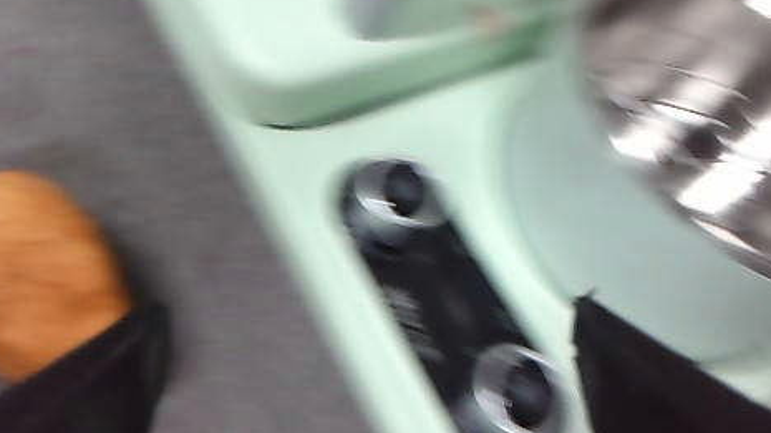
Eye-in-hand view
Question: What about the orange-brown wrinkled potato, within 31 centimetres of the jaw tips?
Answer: Yes

